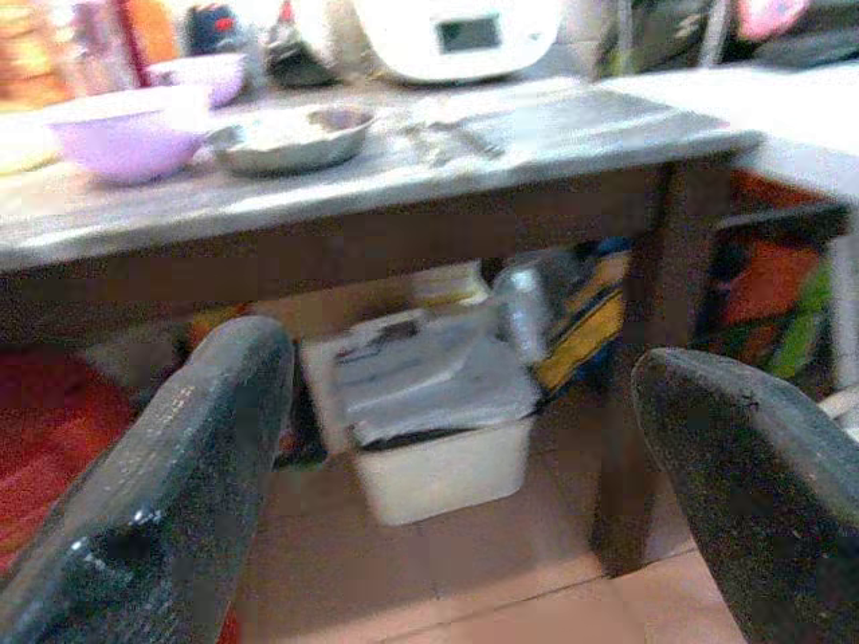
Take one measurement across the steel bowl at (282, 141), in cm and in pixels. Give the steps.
Real size ≈ 14.0 cm
Edge pixels: (211, 147), (365, 135)
Apparent size = √((365 - 211)² + (147 - 135)²) = 154 px
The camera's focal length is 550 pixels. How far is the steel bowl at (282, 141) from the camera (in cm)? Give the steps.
Distance = focal length · real size / apparent size = 550 · 14.0 / 154 = 50.0 cm
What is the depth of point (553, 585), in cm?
89.1
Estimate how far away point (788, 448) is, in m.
0.07
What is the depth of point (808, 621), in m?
0.06
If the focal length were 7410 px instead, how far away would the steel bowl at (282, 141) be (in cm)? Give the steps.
Distance = focal length · real size / apparent size = 7410 · 14.0 / 154 = 673.6 cm
